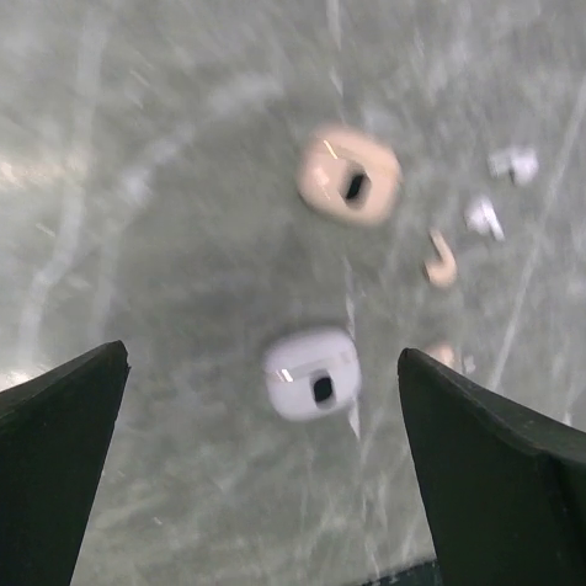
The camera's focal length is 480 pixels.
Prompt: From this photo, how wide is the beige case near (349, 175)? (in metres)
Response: 0.053 m

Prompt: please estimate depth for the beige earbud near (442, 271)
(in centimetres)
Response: 28.7 cm

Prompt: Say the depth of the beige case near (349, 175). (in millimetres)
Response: 246 mm

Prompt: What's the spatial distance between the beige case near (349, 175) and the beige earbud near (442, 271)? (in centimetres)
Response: 8.8 cm

